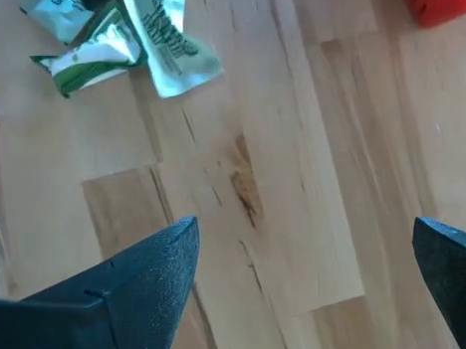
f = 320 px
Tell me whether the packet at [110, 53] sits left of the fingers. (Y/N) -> Y
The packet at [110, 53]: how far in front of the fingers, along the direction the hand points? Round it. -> approx. 3 inches
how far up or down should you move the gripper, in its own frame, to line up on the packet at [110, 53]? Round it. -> 2 inches up
